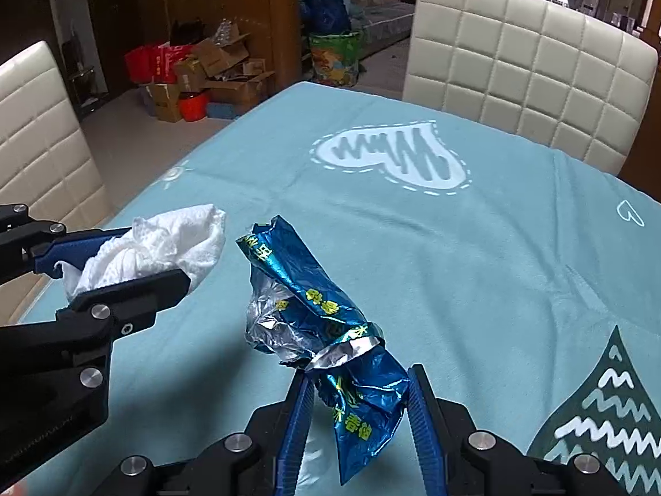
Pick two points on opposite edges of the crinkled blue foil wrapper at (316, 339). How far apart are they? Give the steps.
True size: about 8.2 cm
Opposite edges: (247, 234), (385, 444)
Apparent size = sqrt((385 - 247)^2 + (444 - 234)^2) = 251 px
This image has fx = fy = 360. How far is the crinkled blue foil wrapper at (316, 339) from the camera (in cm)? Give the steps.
Depth = focal length * true size / apparent size = 360 * 8.2 / 251 = 11.8 cm
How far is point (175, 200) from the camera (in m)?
0.300
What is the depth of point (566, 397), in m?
0.196
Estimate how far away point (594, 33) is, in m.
0.336
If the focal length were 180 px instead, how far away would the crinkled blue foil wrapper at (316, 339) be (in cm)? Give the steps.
Depth = focal length * true size / apparent size = 180 * 8.2 / 251 = 5.9 cm
